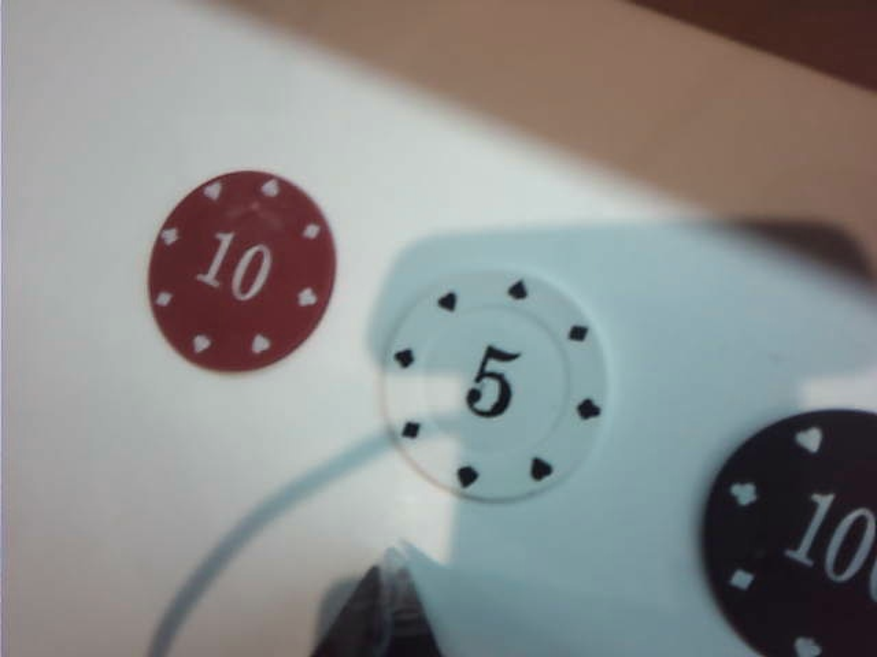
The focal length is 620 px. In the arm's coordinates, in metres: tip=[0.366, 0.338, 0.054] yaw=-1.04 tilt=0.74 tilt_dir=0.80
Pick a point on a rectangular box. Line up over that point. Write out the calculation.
Rectangular box: at (658, 111)
Where the gripper would land: (412, 553)
Gap right in the picture ≈ 0.042 m
Gap up in the picture ≈ 0.075 m
Picture right, in the arm's axes = (cos(yaw), sin(yaw)) = (cos(-1.04), sin(-1.04)) = (0.506, -0.862)
Picture up, in the arm's axes = (-sin(yaw), cos(yaw)) = (0.862, 0.506)
Move = gap right × picture right + gap up × picture up = 0.042 × (0.506, -0.862) + 0.075 × (0.862, 0.506) = (0.086, 0.002) m
Target = tip + move = (0.366, 0.338) + (0.086, 0.002) = (0.452, 0.340) m
Distance to move = √(0.086² + 0.002²) = 0.086 m
Lined up to begin with (within 0.02 m)? 0.086 ≥ 0.02, so no
